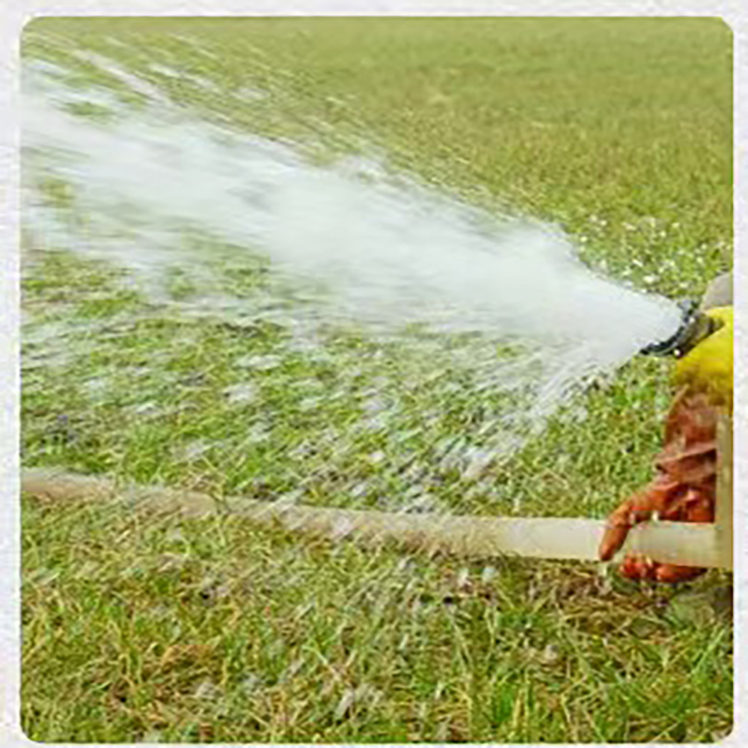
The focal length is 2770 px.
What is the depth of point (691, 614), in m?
5.19
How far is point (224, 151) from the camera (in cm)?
485.4
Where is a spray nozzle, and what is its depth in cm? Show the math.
Pixel: (684, 332)
Opposite edges: (645, 355), (705, 314)
Span in the image = sqrt((705 - 645)^2 + (355 - 314)^2) = 73 px
Physical span: about 12.6 cm
Depth = focal length * physical span / span in the image = 2770 * 12.6 / 73 = 478.1 cm
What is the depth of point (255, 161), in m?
4.87
